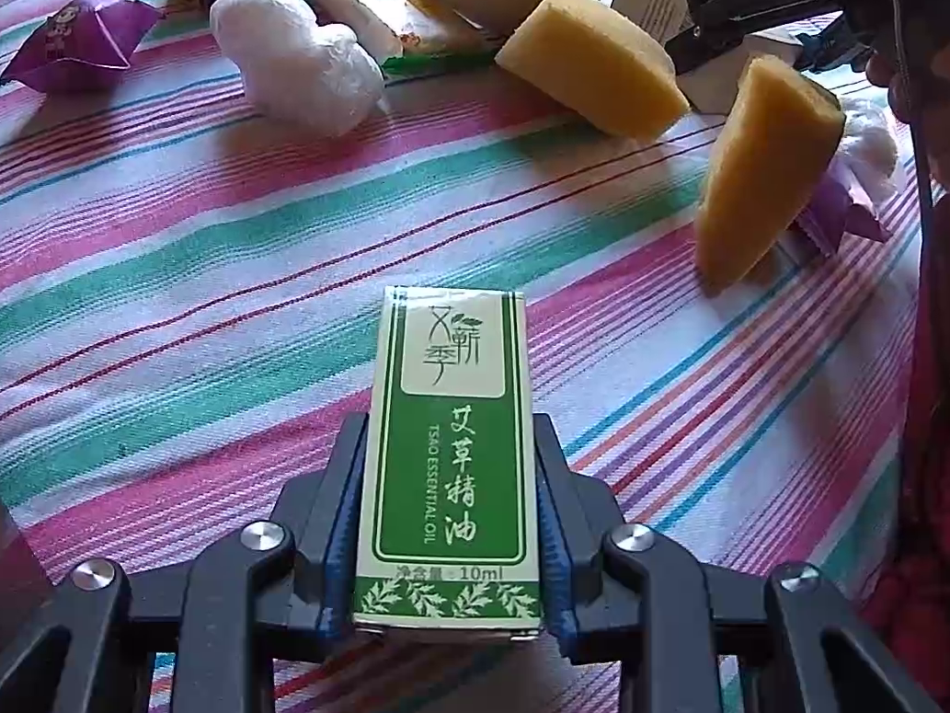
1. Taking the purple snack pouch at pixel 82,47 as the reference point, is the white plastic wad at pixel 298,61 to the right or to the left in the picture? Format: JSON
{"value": "right"}
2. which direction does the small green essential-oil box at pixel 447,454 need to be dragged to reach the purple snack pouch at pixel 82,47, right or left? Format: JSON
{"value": "left"}
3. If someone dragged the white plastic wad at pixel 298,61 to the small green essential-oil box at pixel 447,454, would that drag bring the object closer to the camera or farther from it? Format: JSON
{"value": "closer"}
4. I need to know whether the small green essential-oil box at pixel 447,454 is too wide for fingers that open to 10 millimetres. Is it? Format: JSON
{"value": true}
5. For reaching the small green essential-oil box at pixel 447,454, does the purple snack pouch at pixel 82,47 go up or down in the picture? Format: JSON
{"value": "down"}
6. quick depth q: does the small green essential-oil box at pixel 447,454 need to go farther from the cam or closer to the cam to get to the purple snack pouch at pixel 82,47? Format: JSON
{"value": "farther"}
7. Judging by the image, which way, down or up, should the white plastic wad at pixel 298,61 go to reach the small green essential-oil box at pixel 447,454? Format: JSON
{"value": "down"}
